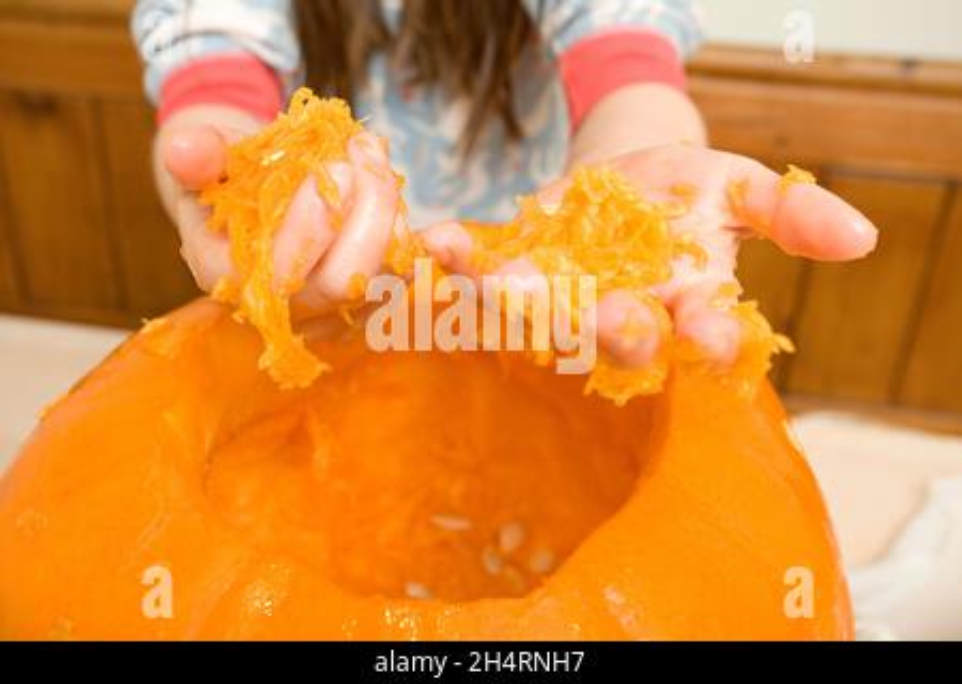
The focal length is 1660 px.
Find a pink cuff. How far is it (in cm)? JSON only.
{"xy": [616, 67], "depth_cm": 85.4}
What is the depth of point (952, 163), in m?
1.19
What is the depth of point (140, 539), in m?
0.57
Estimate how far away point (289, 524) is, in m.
0.71
